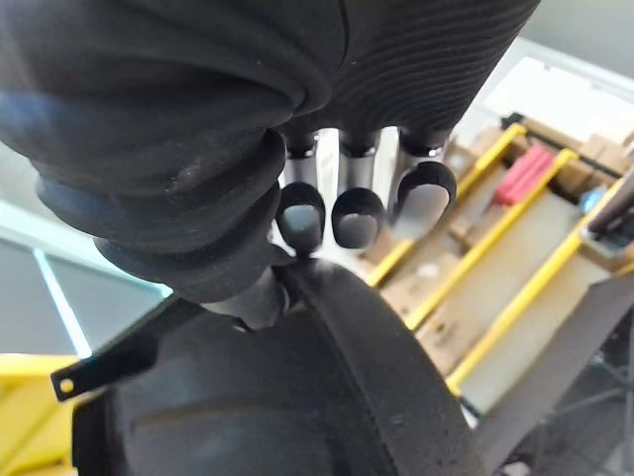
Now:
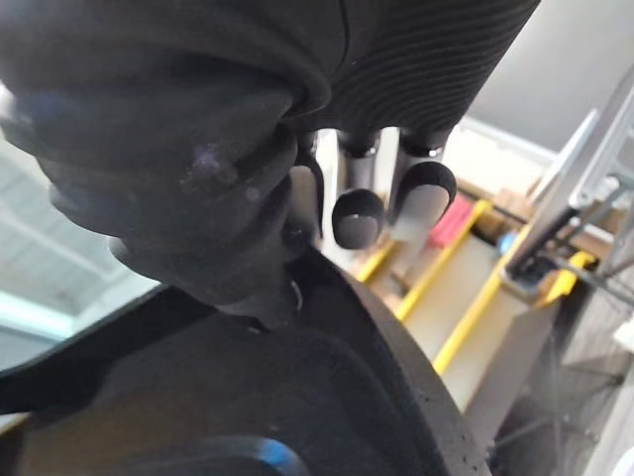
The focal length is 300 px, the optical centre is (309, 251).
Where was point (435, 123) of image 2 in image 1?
on the gripper
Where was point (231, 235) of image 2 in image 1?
on the gripper
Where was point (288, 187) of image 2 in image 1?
on the gripper
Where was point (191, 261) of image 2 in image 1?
on the gripper
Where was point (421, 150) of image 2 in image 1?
on the gripper
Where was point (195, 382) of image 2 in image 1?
hidden
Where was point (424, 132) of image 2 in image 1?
on the gripper
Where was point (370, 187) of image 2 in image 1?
moved
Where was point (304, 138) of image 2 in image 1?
on the gripper
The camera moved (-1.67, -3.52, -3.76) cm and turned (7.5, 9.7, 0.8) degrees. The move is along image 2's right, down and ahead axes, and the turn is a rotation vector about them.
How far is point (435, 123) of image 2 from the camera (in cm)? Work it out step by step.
Same point in image 1: it moves with the camera, so can't triangulate
Depth ≈ 8.5 cm
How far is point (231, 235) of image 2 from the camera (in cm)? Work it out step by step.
Same point in image 1: it moves with the camera, so can't triangulate
Depth ≈ 6.8 cm
